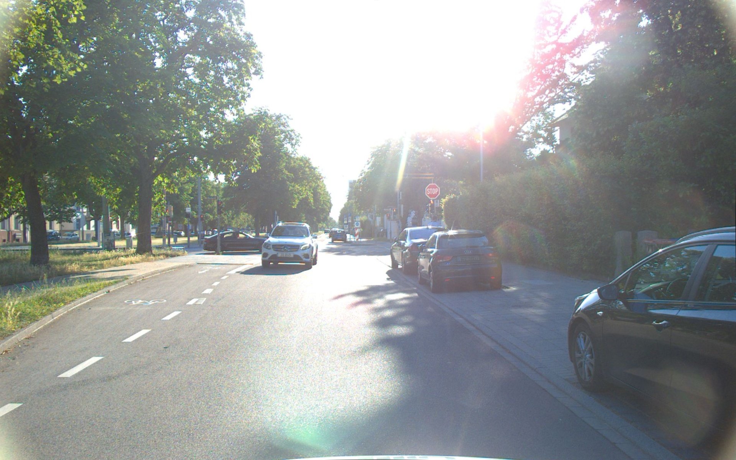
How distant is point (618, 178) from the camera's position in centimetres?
1467

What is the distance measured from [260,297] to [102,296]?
11.2 ft

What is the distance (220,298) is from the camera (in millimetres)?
13406

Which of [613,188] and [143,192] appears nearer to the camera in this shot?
[613,188]

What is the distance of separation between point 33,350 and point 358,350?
4044mm

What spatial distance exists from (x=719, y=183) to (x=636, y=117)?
13.7ft

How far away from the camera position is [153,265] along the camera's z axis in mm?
23026

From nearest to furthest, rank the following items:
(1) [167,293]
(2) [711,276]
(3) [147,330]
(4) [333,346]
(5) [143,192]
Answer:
(2) [711,276] → (4) [333,346] → (3) [147,330] → (1) [167,293] → (5) [143,192]

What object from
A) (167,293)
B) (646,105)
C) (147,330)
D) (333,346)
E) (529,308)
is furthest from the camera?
(646,105)

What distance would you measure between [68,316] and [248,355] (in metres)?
4.79

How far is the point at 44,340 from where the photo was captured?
8311 mm

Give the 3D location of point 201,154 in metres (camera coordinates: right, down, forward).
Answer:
(-7.88, -3.12, 28.30)

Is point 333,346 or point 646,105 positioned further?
point 646,105

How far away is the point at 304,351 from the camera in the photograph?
25.5 ft

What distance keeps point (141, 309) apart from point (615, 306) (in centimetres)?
894

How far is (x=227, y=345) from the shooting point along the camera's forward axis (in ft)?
26.8

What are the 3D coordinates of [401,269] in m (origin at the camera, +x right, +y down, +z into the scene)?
(1.01, 1.52, 22.86)

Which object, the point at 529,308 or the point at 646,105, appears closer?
the point at 529,308

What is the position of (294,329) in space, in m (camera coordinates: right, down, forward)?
(-1.21, 1.51, 9.46)

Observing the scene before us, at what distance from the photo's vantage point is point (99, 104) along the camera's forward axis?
1811 cm

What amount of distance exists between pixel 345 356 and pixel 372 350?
53 cm

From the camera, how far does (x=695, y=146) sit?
14.2 meters

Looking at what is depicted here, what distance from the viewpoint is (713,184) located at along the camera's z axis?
14776mm
